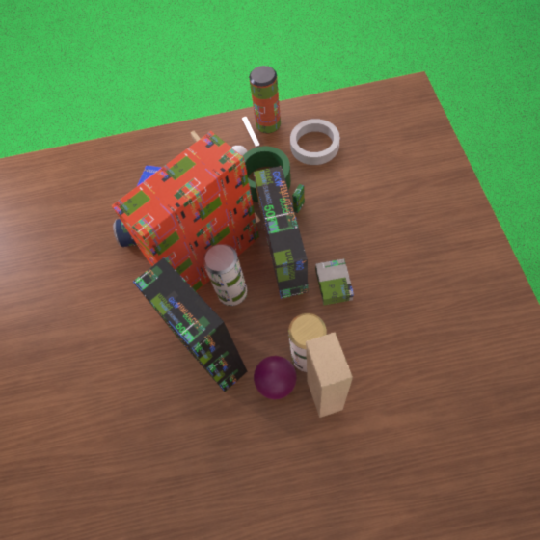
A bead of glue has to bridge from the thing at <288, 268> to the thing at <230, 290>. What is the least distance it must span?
5.4cm.
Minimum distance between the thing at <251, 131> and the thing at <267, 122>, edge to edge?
1.1cm.
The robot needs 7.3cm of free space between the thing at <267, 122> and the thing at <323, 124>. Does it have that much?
No.
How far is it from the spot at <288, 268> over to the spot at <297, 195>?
18.3cm.
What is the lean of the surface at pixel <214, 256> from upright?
90 deg.
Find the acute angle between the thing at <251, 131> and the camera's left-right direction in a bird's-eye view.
69 deg.
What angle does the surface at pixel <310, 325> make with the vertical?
90 deg.
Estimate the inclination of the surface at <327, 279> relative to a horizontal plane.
0 deg.
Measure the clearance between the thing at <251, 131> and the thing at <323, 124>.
6.4cm.
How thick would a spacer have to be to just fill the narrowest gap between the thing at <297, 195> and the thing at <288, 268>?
1.3cm.
